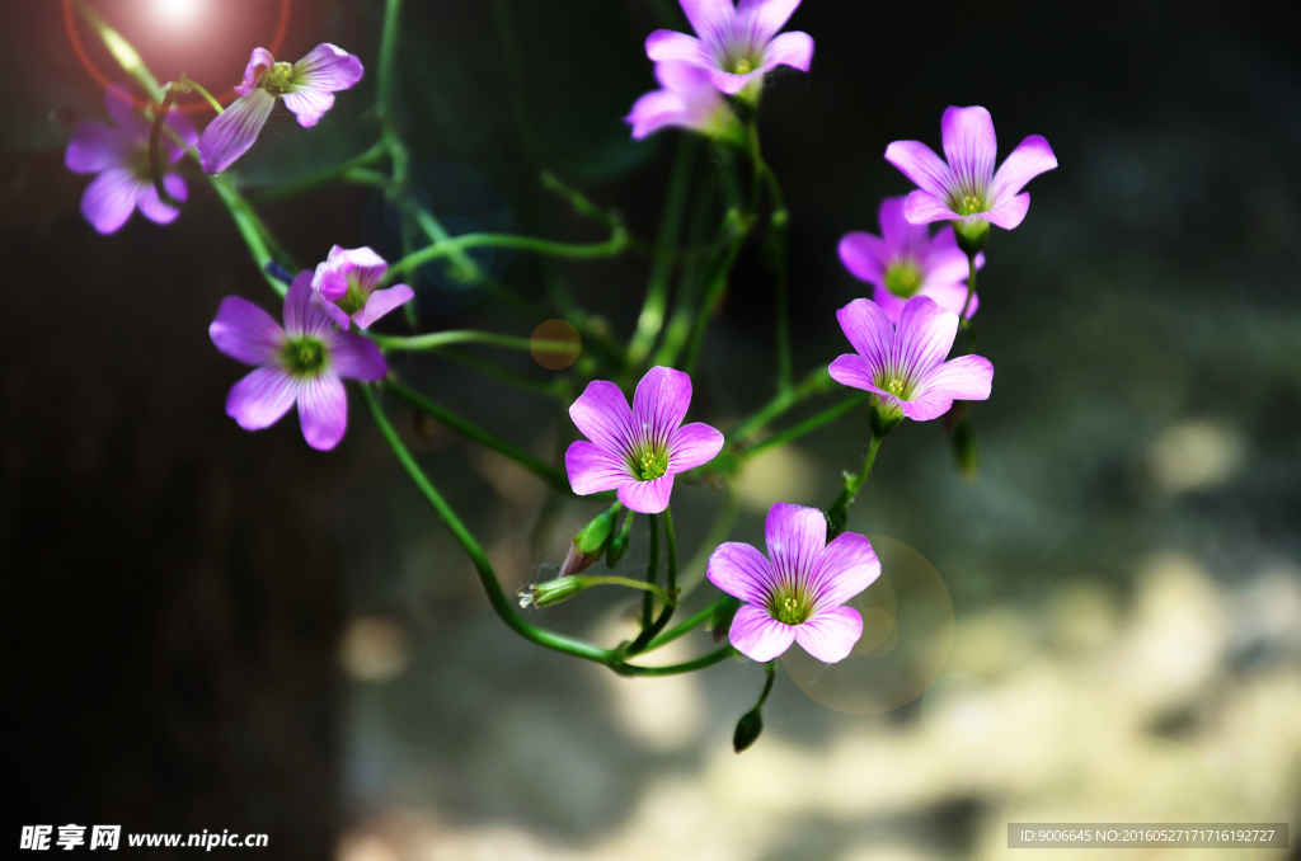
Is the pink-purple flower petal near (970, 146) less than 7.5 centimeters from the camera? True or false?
false
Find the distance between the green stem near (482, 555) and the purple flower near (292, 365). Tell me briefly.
About 2.9 centimeters, straight-line.
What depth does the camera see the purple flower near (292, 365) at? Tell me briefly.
Around 10.2 centimeters.
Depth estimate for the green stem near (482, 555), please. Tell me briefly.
Depth: 9.9 centimeters.
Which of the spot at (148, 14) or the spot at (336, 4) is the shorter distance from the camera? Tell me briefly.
Should be the spot at (148, 14).
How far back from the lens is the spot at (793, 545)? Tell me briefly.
Somewhere near 8.6 centimeters.
